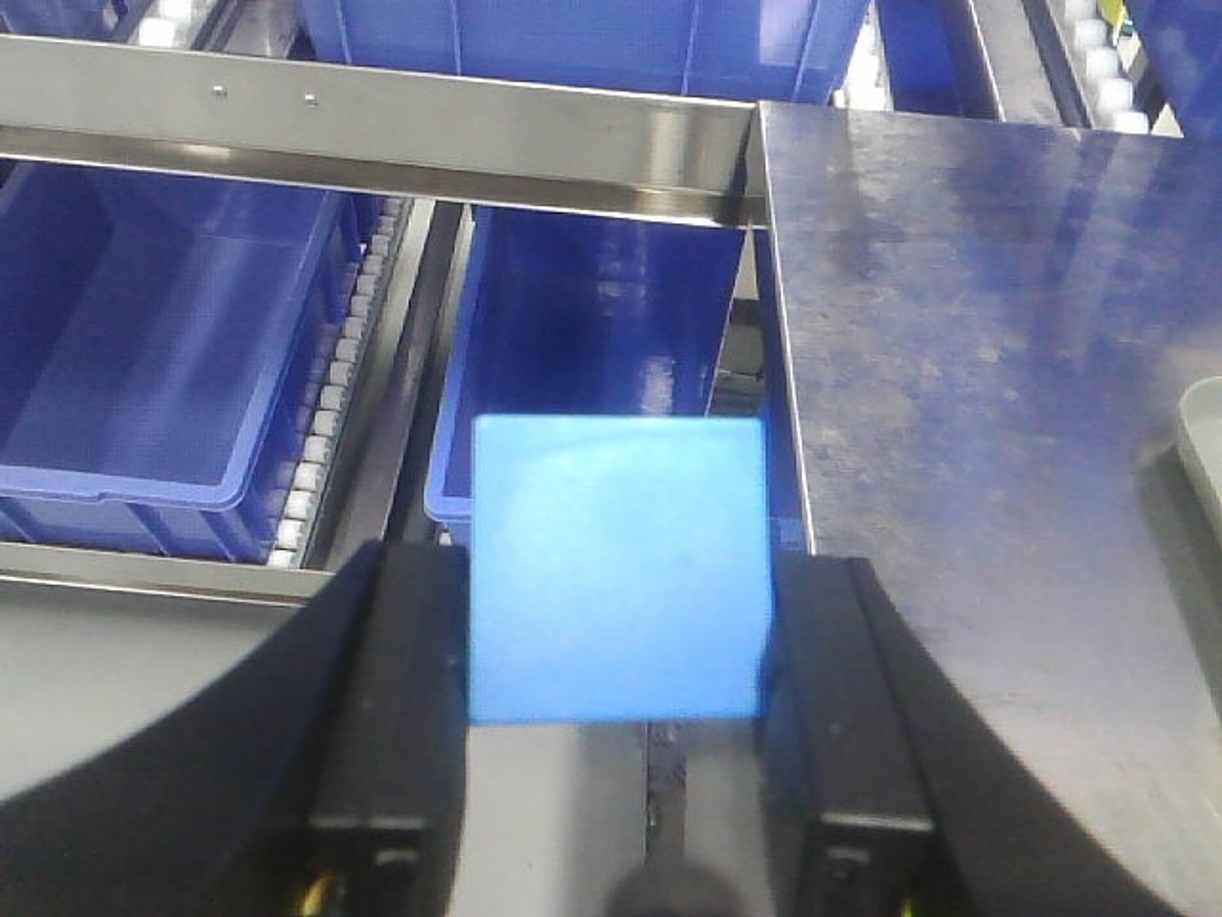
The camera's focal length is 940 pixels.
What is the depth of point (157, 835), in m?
0.065
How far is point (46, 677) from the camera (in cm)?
107.7
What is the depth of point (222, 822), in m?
0.067
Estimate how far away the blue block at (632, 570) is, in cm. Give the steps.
True size ≈ 3.5 cm
Endpoints: (470, 570), (772, 570)
Size in the image = 772 - 470 = 302 px
Depth = focal length × true size / size in the image = 940 × 3.5 / 302 = 10.9 cm
